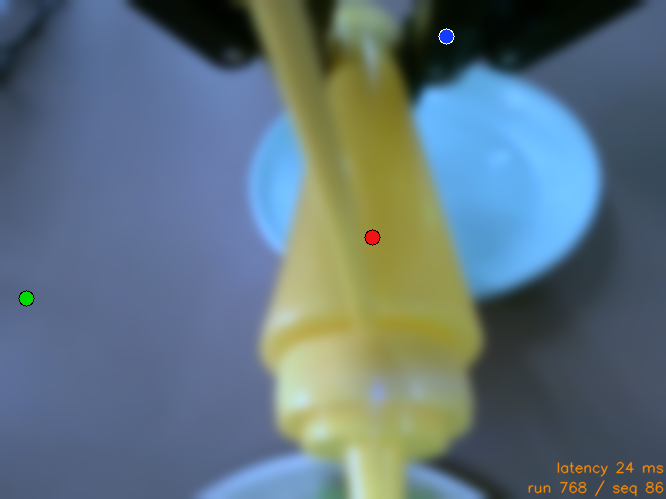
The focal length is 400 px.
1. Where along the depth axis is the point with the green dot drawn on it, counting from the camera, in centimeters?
26.1 cm
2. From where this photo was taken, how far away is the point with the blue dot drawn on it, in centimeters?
9.6 cm
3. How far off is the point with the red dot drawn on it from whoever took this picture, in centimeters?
8.6 cm
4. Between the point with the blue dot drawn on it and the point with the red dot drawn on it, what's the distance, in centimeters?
5.3 cm
